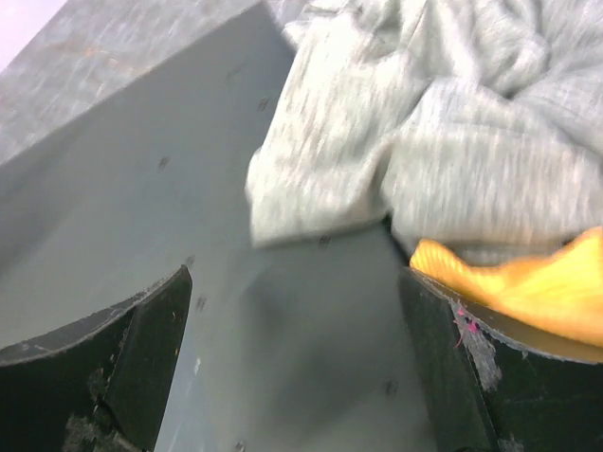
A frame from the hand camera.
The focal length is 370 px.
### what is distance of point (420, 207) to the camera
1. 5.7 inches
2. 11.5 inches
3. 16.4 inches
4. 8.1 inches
1

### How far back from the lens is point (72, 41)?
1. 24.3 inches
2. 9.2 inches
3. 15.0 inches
3

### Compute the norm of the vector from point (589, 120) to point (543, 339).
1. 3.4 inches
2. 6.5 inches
1

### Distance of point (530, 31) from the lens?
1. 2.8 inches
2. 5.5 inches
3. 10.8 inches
2

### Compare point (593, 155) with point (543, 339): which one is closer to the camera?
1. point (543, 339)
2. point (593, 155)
1

